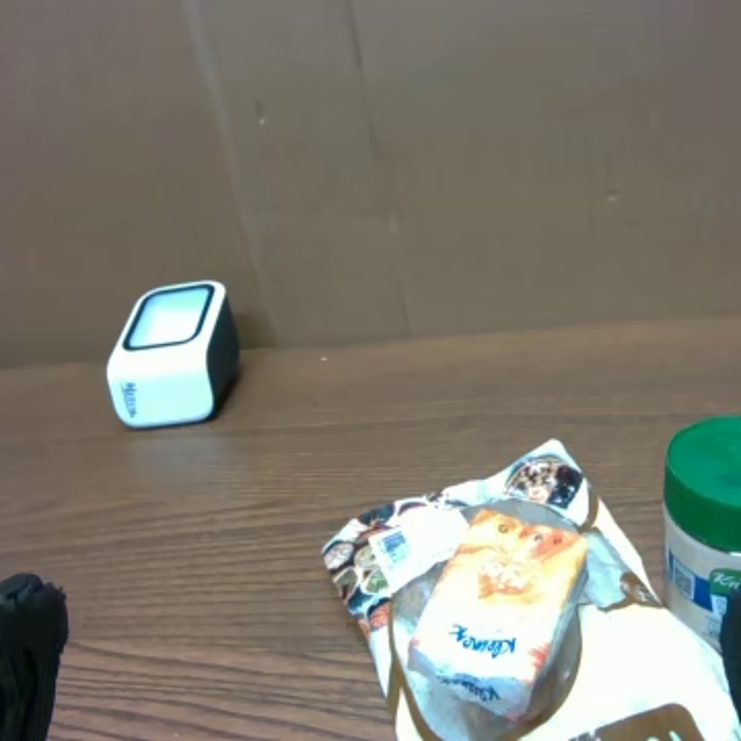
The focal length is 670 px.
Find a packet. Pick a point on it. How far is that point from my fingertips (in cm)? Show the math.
Where the fingertips would meet: at (404, 613), depth ~ 9.5 cm
Packet: at (620, 676), depth ~ 25.0 cm
Forward = object depth - fingertip depth = 25.0 - 9.5 = 15.5 cm
Right of the fingertips ~ 8.1 cm
Down from the fingertips ~ 8.1 cm
Distance = sqrt(forward**2 + right**2 + down**2) = sqrt(15.5**2 + 8.1**2 + 8.1**2) = 19.3 cm
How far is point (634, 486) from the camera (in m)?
0.393
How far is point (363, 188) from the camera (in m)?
0.597
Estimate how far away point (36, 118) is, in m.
0.642
